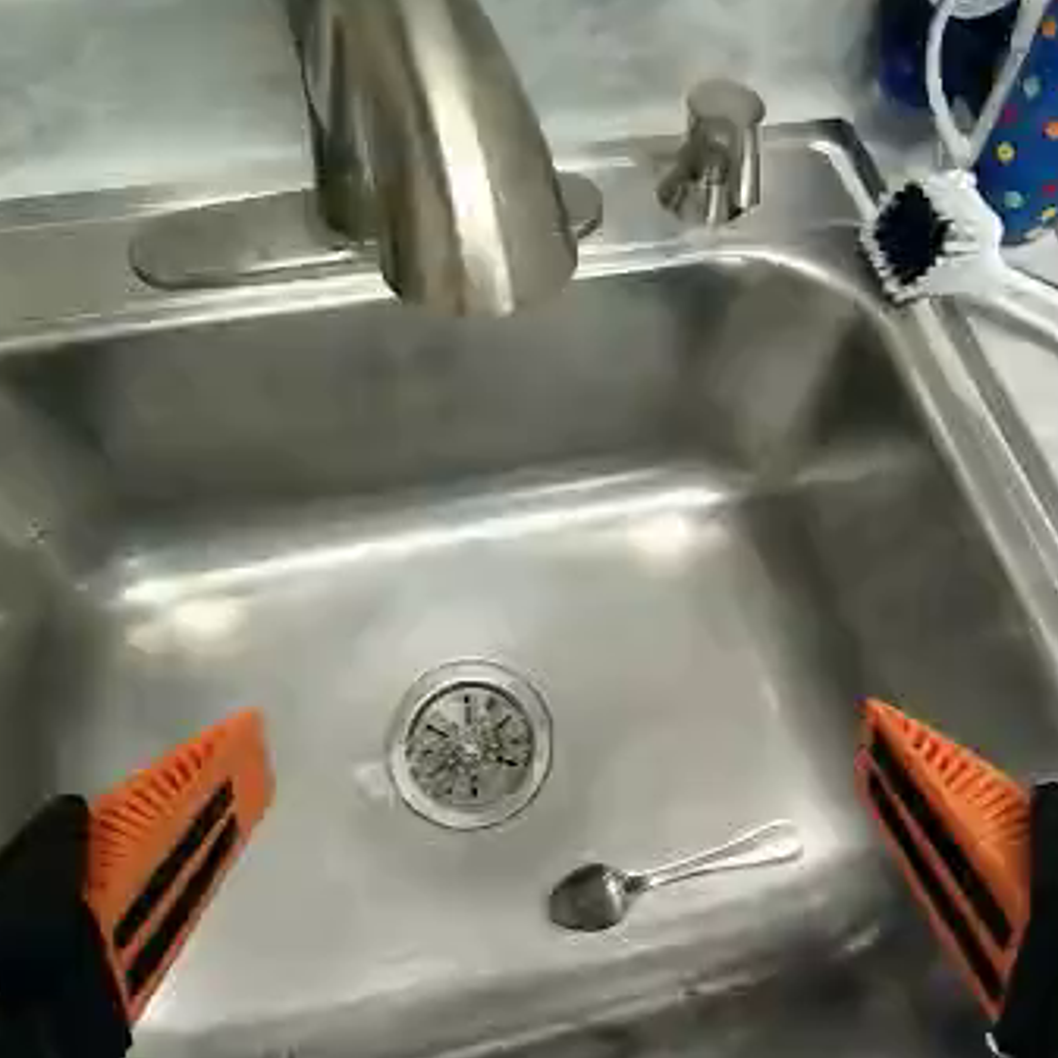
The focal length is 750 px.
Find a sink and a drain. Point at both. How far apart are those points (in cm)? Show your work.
Sink: pixel (717, 616), depth ≈ 55.8 cm
Drain: pixel (469, 742), depth ≈ 51.8 cm
Gap in the image plane ≈ 19.8 cm
Depth gap = 55.8 − 51.8 = 4.0 cm
Distance = √(gap in the image plane² + depth gap²) = √(19.8² + 4.0²) = 20.2 cm
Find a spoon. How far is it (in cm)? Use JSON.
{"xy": [598, 893], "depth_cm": 47.6}
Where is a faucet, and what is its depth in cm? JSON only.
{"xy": [431, 108], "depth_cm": 17.8}
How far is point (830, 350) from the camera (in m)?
0.445
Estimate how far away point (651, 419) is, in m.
0.531
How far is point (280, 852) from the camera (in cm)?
47.8
